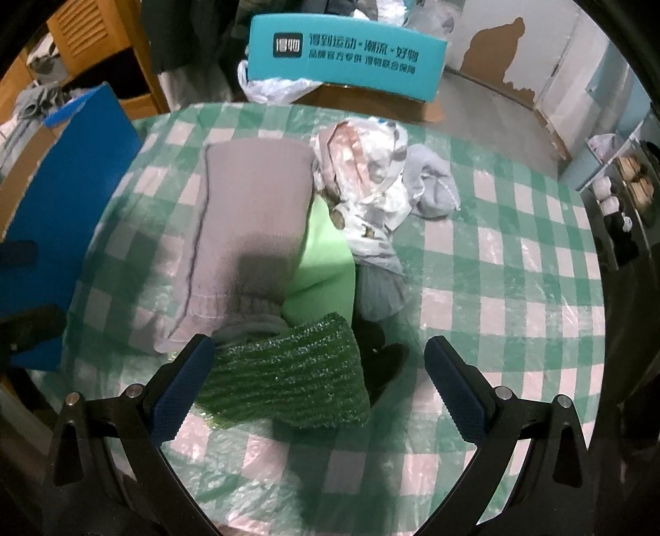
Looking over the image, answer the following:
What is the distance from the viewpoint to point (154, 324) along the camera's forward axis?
17.4 centimetres

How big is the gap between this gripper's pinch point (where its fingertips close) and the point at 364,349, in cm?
6.1

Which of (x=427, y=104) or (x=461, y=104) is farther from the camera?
(x=461, y=104)

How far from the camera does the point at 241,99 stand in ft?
2.190

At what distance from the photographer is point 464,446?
0.466ft

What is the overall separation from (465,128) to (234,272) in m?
1.075

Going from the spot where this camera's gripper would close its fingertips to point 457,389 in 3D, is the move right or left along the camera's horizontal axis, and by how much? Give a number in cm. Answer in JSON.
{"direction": "right", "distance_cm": 4.8}

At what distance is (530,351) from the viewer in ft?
0.562

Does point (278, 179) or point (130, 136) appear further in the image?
point (130, 136)

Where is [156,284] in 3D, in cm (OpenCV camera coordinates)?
(-13.9, 1.5, 18.5)

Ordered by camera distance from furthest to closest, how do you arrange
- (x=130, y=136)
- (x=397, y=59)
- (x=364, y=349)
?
(x=397, y=59) → (x=130, y=136) → (x=364, y=349)

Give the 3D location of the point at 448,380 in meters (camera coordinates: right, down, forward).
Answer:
(0.049, 0.043, 0.081)

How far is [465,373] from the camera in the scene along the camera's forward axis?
7.4 cm

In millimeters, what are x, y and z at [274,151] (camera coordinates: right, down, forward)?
(-38, -100, 202)

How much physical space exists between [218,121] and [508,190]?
0.341 metres

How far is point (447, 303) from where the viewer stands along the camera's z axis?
7.66 inches

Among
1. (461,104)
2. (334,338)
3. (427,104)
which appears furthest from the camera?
(461,104)

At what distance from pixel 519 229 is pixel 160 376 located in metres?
0.318

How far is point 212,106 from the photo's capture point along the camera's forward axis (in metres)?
0.246

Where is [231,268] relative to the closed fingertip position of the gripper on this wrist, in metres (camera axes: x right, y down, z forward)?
(-0.052, -0.036, 0.013)

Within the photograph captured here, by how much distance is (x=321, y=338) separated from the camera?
11.4cm

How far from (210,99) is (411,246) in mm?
776

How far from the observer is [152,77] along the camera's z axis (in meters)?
0.494

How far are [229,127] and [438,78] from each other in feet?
1.210

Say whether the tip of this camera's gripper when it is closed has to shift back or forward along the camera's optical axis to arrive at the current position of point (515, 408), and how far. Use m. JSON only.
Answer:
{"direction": "back", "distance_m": 0.078}

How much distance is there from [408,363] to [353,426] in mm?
63

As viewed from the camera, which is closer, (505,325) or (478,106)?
(505,325)
